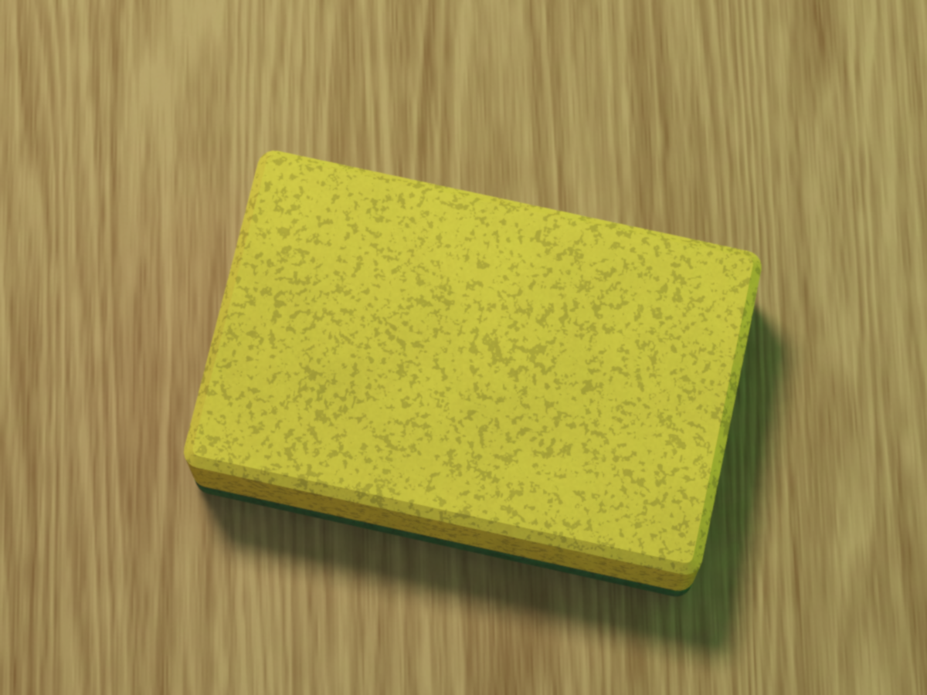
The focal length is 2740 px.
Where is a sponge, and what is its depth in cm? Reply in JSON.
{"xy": [474, 373], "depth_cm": 56.0}
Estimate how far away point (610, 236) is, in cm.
56.7
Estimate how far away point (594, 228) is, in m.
0.568
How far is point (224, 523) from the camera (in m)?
0.579
